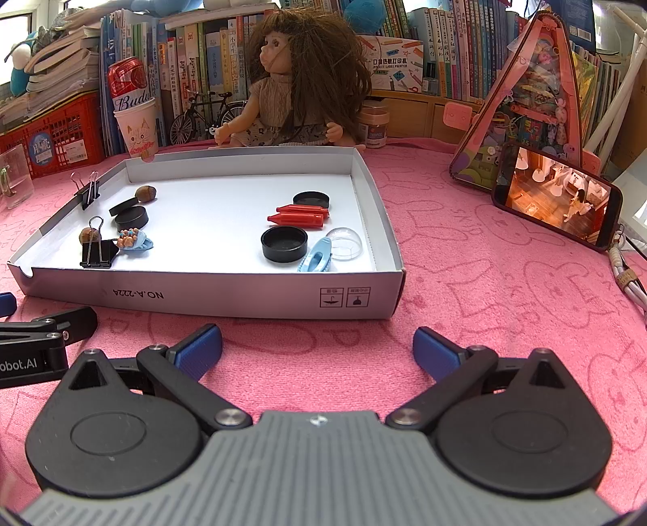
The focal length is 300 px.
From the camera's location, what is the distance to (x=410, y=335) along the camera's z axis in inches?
6.35

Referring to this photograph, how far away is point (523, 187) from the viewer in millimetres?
275

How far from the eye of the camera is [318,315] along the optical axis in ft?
0.54

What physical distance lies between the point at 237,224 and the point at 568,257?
31.9cm

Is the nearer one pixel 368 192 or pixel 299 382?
pixel 299 382

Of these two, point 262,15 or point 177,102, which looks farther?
point 177,102

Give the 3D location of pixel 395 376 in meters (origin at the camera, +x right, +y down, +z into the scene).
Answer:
(0.038, 0.060, 0.140)

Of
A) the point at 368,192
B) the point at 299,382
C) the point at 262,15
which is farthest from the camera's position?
the point at 262,15

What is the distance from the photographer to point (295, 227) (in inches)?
8.88

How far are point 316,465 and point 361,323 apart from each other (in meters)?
0.13

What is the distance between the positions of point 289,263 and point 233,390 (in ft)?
0.33

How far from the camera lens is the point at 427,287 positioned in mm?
193

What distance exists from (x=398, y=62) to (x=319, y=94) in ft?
0.61

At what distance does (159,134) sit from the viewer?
1.566 feet

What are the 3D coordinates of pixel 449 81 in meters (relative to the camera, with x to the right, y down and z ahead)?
(0.228, -0.310, 0.432)

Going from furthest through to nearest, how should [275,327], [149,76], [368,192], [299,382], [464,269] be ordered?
[149,76] > [368,192] > [464,269] > [275,327] > [299,382]

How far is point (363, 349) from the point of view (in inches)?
6.06

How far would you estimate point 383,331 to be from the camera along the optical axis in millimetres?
164

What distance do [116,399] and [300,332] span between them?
0.387 ft

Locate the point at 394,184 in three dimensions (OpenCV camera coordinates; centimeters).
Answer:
(8.4, -8.3, 33.0)

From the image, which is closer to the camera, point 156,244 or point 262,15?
point 156,244

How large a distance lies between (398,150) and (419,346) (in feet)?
1.26

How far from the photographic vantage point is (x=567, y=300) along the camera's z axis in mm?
177
